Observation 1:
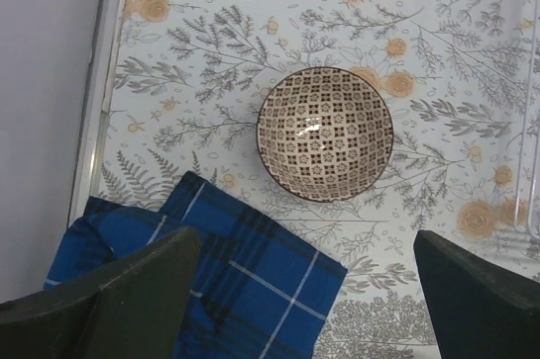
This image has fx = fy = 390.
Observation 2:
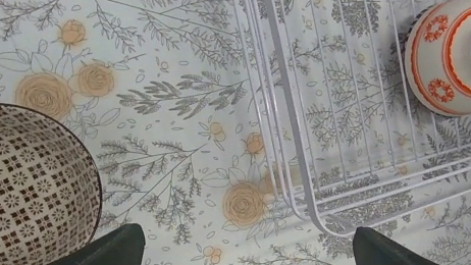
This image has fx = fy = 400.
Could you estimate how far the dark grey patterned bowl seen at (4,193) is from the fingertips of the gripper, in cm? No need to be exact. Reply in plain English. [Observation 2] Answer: Something like 22 centimeters.
